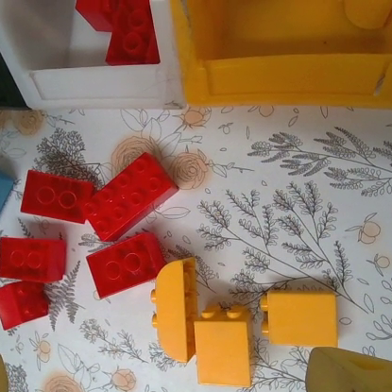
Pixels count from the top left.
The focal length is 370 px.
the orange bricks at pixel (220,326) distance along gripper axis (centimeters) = 10
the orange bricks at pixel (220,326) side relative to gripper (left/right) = right
